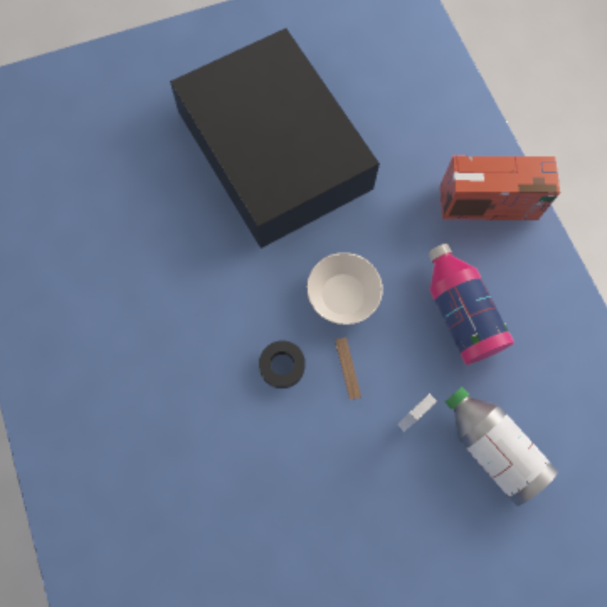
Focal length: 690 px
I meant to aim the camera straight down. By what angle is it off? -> About 18°
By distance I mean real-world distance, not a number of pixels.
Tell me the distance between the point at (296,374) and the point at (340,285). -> About 14.3 centimeters
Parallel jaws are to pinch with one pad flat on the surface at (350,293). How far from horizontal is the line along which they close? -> About 90°
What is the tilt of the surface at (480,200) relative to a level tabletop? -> About 89°
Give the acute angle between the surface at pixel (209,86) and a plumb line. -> About 90°
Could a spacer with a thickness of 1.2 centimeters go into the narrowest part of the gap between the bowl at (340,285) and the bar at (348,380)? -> Yes
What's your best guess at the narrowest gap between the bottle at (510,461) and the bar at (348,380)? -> About 10.8 centimeters
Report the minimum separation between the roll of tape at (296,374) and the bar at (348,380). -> About 4.7 centimeters
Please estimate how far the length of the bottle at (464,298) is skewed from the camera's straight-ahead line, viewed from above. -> About 25°
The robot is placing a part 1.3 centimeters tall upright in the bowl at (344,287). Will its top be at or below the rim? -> Yes
